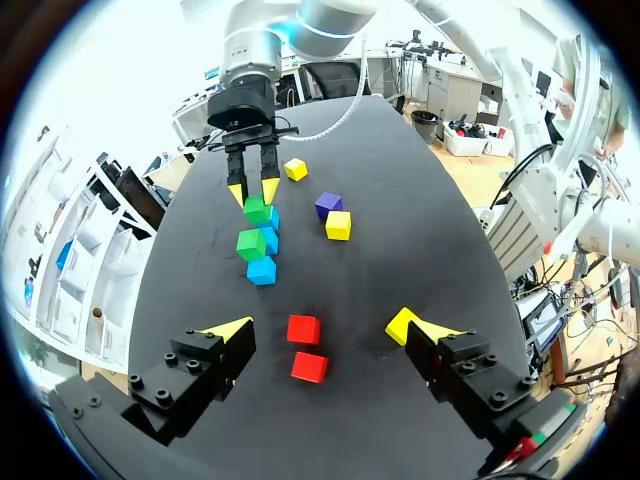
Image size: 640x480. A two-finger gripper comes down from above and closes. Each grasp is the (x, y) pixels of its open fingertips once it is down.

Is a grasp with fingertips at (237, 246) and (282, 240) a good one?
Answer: Yes

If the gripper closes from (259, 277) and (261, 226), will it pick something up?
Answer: No

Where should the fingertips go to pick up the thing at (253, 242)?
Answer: [[236, 255], [280, 250]]

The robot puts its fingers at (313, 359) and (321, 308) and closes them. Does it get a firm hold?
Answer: No

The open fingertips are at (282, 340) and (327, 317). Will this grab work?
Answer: Yes

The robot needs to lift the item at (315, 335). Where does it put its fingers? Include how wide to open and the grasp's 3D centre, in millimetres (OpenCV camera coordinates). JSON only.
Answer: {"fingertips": [[285, 330], [328, 334]], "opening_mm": 53, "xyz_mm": [-27, 105, 235]}

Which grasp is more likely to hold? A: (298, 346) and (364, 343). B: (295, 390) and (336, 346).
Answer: B

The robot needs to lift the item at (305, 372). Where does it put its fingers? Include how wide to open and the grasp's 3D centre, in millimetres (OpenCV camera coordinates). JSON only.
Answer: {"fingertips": [[291, 362], [336, 372]], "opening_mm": 54, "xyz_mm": [-19, 141, 211]}

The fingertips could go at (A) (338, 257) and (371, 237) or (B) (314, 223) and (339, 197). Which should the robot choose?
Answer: B

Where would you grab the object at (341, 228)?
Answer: [[314, 209], [356, 237]]

